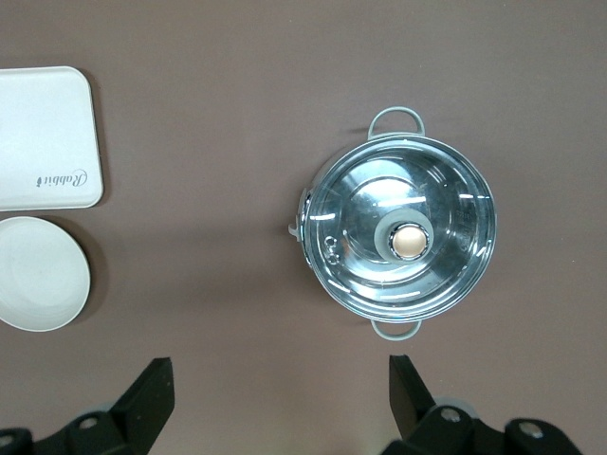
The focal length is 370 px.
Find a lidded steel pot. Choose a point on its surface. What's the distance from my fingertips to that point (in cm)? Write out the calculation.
Where the fingertips would meet: pixel (281, 362), depth ~ 16.4 cm
Lidded steel pot: pixel (398, 238), depth ~ 41.5 cm
Forward = object depth - fingertip depth = 41.5 - 16.4 = 25.1 cm
Right of the fingertips ~ 11.6 cm
Down from the fingertips ~ -4.9 cm
Total distance = sqrt(forward**2 + right**2 + down**2) = sqrt(25.1**2 + 11.6**2 + (-4.9)**2) = 28.1 cm
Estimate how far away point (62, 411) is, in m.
0.679
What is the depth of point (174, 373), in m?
0.654
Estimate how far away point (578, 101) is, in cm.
55.0
